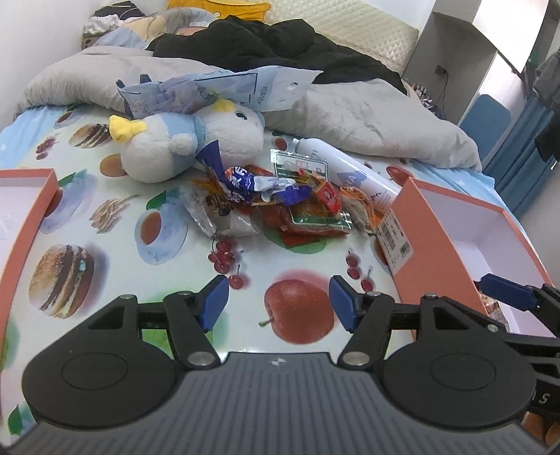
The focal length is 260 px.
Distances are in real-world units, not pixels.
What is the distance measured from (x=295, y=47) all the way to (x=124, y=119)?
0.608 metres

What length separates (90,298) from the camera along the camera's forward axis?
0.214 m

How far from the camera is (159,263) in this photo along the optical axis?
0.276 m

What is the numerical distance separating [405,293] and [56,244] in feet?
1.529

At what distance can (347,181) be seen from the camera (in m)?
0.445

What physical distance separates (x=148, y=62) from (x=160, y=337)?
0.591 meters

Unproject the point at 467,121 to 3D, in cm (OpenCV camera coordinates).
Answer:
(142.1, -73.8, 150.2)

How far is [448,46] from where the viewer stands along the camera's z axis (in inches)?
57.81

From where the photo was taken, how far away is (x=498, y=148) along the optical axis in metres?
1.770

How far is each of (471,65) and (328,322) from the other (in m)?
2.213

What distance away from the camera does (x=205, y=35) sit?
0.544m

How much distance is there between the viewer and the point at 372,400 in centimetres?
4.4

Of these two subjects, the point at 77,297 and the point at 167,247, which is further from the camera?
the point at 167,247

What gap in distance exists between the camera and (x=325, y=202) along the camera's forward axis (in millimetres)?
349

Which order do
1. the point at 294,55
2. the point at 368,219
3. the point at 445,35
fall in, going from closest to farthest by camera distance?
1. the point at 368,219
2. the point at 294,55
3. the point at 445,35

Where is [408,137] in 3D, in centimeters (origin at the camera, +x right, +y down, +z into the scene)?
(32.9, -20.9, 59.1)

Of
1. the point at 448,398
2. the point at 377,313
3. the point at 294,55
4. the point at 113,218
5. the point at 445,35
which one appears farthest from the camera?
the point at 445,35

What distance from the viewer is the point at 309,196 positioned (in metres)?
0.349

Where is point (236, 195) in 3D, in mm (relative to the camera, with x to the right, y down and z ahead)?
(-52, -28, 308)

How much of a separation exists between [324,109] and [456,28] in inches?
75.39

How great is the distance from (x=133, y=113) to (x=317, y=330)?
1.341 feet

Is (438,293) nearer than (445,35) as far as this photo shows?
Yes

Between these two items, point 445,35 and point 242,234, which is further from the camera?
point 445,35
